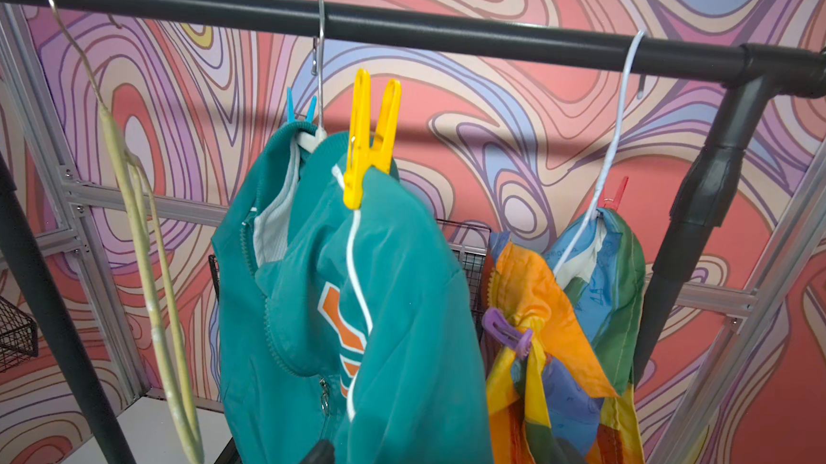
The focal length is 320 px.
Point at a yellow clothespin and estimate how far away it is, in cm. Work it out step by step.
Pixel: (364, 156)
Edges: (349, 138), (393, 143)
Apparent size = √((393 - 349)² + (143 - 138)²) = 44 px
Actual size ≈ 2.0 cm
Depth = focal length · actual size / apparent size = 320 · 2.0 / 44 = 14.5 cm
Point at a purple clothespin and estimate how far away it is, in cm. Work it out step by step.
Pixel: (497, 325)
Edges: (484, 313), (530, 347)
Apparent size = √((530 - 484)² + (347 - 313)²) = 57 px
Actual size ≈ 3.0 cm
Depth = focal length · actual size / apparent size = 320 · 3.0 / 57 = 16.8 cm
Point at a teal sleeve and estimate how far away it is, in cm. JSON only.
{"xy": [424, 450], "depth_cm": 10.3}
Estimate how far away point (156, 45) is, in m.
0.503
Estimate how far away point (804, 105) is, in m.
0.397
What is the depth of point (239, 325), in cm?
33.7
